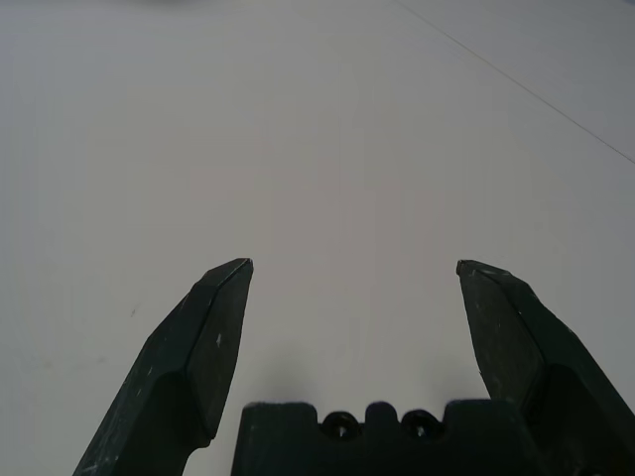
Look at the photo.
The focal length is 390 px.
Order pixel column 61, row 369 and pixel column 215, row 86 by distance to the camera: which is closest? pixel column 61, row 369
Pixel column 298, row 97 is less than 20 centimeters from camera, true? no
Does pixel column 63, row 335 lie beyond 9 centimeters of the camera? yes
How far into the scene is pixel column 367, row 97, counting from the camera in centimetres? approximately 33.6 centimeters
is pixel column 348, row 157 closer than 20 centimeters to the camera no
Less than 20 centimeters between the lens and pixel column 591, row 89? no
